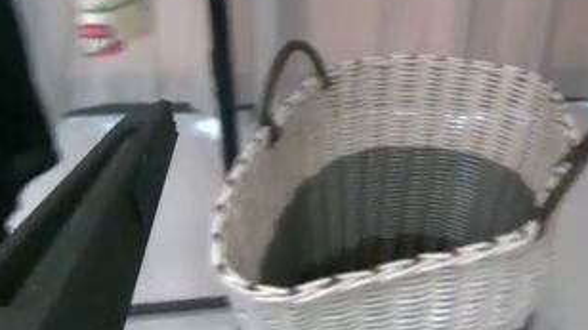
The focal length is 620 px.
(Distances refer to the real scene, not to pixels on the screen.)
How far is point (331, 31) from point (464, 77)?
710mm

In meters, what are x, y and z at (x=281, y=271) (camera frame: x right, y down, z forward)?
(-0.013, 0.133, 0.786)

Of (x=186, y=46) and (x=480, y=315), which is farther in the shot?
(x=186, y=46)

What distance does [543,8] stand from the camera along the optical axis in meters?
1.445

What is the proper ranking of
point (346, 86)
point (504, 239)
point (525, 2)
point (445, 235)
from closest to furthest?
point (504, 239) → point (346, 86) → point (445, 235) → point (525, 2)

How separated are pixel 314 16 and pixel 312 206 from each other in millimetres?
756

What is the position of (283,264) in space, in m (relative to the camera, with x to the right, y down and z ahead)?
(-0.011, 0.124, 0.793)

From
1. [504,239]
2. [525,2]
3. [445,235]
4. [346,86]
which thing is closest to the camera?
[504,239]

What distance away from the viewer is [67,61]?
1.576 meters

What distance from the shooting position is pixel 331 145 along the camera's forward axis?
0.835m

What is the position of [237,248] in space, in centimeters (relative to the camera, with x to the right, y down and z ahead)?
(-5.2, 8.0, 60.6)

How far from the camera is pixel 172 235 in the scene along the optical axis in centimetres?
124.5

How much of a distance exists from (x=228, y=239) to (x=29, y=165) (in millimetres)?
348

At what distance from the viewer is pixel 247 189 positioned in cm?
63.2

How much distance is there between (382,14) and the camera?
148.7 centimetres

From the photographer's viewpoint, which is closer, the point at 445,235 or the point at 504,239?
the point at 504,239

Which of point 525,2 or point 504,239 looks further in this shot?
point 525,2

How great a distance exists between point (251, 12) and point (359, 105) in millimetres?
668

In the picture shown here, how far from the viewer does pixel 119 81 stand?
1612 mm

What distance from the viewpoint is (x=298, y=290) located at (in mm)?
494

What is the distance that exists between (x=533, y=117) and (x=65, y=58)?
1177 mm

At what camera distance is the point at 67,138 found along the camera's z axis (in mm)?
1566

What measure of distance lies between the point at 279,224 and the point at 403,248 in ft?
0.964
